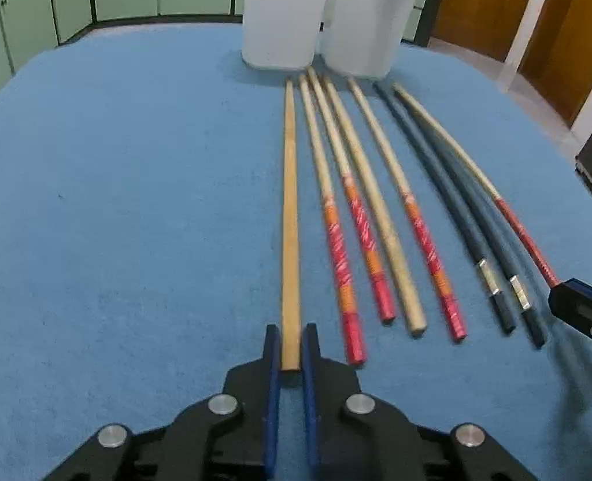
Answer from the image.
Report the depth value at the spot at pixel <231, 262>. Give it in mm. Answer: 157mm
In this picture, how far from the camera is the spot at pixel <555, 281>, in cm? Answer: 15.9cm
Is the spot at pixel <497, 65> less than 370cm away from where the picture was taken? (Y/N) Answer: Y
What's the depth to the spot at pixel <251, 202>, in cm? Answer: 18.2cm
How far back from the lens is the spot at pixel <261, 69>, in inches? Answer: 11.4in
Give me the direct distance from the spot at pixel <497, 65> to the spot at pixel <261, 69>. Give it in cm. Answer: 283.2cm
